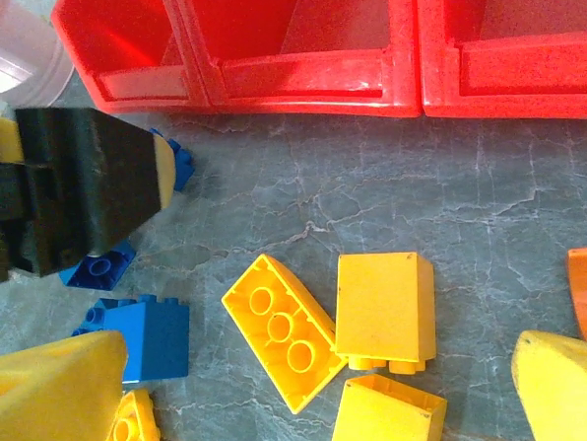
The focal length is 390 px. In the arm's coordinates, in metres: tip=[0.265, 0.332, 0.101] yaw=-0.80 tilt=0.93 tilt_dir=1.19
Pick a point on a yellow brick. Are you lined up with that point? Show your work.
Yellow brick: at (386, 311)
Going straight down, the gripper lands at: (390, 350)
Offset right in the image ≈ -0.001 m
Offset up in the image ≈ 0.013 m
Image right, in the arm's axes = (cos(yaw), sin(yaw)) = (cos(-0.80), sin(-0.80)) = (0.697, -0.717)
Image up, in the arm's axes = (-sin(yaw), cos(yaw)) = (0.717, 0.697)
Move = offset right × image right + offset up × image up = -0.001 × (0.697, -0.717) + 0.013 × (0.717, 0.697) = (0.009, 0.010) m
New position = tip + move = (0.265, 0.332) + (0.009, 0.010) = (0.274, 0.342) m
Distance to move = √(0.009² + 0.010²) = 0.013 m
Lined up (within 0.02 m)? 0.013 < 0.02, so yes
